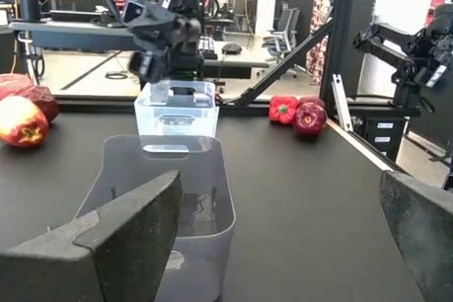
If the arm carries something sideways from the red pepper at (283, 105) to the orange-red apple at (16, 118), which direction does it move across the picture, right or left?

Left.

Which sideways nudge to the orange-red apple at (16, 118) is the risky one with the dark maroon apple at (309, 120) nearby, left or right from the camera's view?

Right.

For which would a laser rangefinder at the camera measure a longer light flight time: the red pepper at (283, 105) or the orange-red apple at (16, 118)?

The red pepper.

